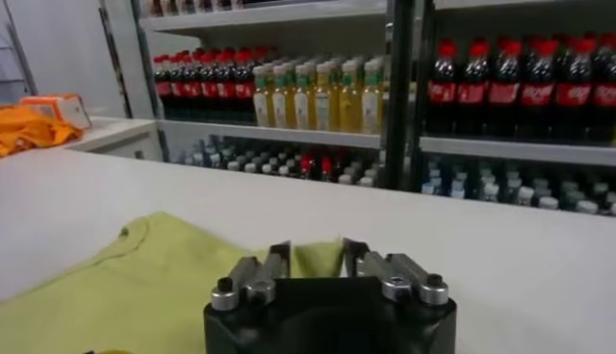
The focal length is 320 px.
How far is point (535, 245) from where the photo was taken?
0.308 meters

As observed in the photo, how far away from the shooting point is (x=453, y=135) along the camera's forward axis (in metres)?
0.845

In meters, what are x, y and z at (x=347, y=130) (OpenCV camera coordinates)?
(0.110, -0.152, 0.965)

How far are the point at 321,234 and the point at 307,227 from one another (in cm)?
2.2

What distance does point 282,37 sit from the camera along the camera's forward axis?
124.4 centimetres

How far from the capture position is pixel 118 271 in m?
0.304

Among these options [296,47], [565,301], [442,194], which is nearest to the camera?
[565,301]

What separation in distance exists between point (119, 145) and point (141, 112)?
1.370 m

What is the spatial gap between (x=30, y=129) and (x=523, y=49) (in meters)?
1.206

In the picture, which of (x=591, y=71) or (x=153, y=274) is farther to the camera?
(x=591, y=71)

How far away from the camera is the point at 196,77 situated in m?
1.104

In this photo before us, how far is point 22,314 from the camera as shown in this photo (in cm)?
26.0

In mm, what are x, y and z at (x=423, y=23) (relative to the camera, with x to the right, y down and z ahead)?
(255, -356, 719)

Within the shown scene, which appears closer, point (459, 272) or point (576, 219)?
point (459, 272)

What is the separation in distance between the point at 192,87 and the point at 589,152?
3.787 feet

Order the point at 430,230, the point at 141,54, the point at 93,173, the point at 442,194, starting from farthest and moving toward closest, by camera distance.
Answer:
the point at 141,54, the point at 442,194, the point at 93,173, the point at 430,230

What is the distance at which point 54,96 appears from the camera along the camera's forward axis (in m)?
0.833

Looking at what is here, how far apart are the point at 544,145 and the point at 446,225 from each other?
1.942 feet

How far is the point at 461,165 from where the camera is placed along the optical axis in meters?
1.042

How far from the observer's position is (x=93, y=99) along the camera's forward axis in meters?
2.198

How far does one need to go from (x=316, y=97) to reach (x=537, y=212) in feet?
2.341

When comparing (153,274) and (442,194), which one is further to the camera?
(442,194)

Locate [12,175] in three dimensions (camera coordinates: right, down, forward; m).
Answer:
(-0.527, -0.009, 0.560)
